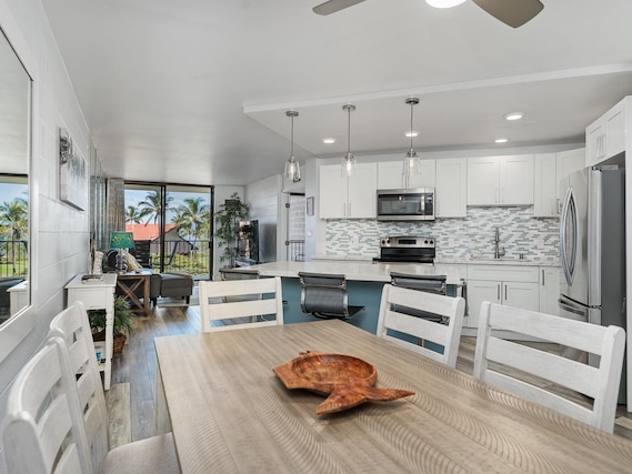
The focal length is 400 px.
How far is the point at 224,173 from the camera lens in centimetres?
802

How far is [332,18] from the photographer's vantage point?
220cm

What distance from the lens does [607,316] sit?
9.44 feet

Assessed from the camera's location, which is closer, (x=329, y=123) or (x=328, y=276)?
(x=328, y=276)

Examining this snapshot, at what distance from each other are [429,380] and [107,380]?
2.70 m

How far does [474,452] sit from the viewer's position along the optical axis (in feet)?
2.52

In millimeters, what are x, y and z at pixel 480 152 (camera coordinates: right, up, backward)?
(2166, 1112, -5255)

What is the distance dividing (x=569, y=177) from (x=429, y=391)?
121 inches

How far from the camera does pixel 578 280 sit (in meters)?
3.12

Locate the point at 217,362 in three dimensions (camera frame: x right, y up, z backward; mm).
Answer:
(-320, -406, -1290)

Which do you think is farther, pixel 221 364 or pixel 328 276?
pixel 328 276

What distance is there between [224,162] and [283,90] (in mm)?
3665

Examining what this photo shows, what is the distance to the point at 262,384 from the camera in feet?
3.64

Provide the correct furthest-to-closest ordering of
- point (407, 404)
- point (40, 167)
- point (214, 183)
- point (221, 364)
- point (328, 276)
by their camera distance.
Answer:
point (214, 183)
point (328, 276)
point (40, 167)
point (221, 364)
point (407, 404)

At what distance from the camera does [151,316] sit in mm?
5507

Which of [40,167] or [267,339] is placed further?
[40,167]

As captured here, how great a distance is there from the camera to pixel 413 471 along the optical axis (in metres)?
0.70

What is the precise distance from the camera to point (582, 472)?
700mm

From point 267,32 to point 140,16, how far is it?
2.29ft

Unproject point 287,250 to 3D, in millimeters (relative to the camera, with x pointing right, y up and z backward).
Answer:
(-577, -267, -7962)

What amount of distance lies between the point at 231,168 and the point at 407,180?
135 inches

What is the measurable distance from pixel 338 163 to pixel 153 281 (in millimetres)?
3298

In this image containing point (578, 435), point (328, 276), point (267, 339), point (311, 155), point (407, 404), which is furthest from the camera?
point (311, 155)
